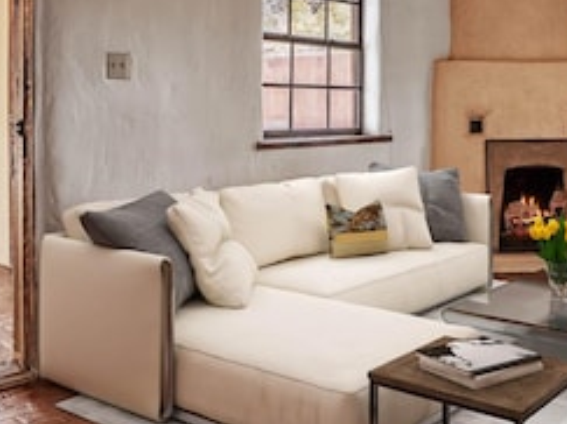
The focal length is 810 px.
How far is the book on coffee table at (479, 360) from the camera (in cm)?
246.7
